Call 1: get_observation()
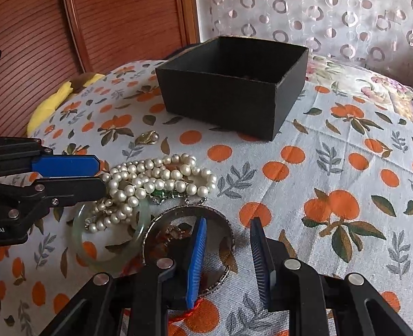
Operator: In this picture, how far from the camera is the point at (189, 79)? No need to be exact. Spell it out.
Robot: Eighteen centimetres.
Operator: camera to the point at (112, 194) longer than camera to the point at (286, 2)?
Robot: No.
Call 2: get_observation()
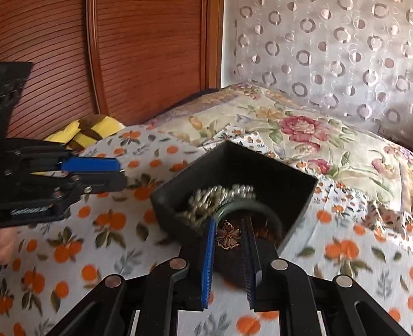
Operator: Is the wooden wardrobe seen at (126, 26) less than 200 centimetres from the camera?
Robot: Yes.
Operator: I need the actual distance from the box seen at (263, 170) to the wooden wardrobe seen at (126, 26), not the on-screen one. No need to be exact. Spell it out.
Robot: Ninety centimetres.
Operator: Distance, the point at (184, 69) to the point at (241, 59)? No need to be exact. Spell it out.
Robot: One hundred fourteen centimetres.
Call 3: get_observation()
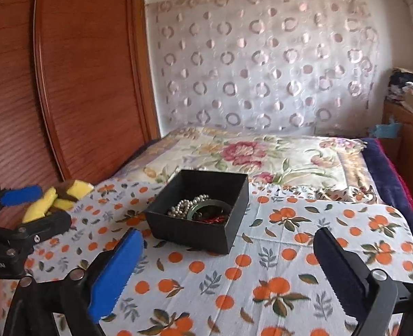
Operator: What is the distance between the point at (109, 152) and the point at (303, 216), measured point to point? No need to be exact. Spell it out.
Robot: One hundred eleven centimetres.
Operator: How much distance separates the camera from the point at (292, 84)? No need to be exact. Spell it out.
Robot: One hundred seventy-nine centimetres.
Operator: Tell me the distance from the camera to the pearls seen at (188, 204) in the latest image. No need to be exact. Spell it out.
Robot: Thirty-four centimetres.
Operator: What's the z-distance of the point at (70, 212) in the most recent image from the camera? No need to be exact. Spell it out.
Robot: Forty-one centimetres.
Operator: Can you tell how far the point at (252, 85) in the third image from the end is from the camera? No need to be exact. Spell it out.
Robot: Fifteen centimetres.
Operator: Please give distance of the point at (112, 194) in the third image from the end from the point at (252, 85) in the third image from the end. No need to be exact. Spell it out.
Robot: Thirteen centimetres.
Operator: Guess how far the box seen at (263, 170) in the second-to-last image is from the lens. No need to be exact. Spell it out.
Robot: Twenty-four centimetres.
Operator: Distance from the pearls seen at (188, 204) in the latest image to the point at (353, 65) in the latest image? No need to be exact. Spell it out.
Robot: Two hundred four centimetres.
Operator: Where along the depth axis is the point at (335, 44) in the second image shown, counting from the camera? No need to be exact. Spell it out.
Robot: One hundred thirty-three centimetres.
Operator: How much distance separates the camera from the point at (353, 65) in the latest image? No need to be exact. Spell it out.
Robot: One hundred forty-five centimetres.
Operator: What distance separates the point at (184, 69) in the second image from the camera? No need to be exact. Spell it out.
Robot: One hundred thirteen centimetres.
